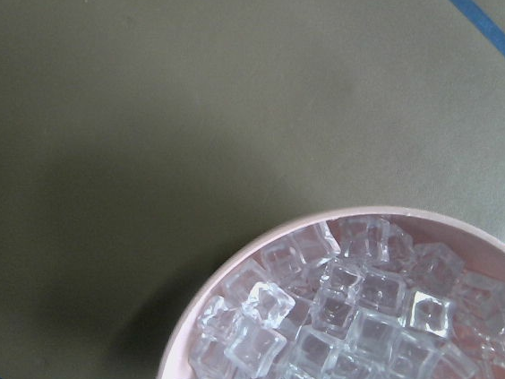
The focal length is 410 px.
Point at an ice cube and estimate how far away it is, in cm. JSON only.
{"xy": [436, 270], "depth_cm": 23.0}
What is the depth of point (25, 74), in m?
0.269
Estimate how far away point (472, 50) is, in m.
0.273
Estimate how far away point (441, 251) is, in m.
0.231
